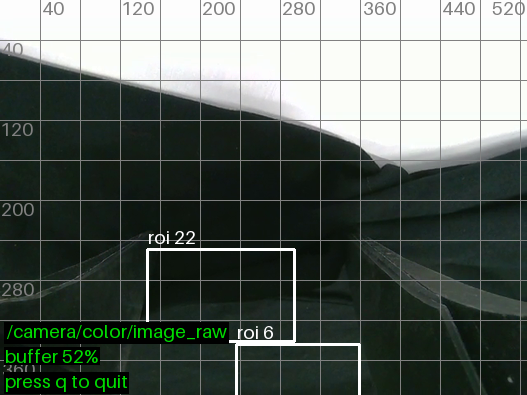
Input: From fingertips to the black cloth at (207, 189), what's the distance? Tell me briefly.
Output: Looks like 3.0 cm.
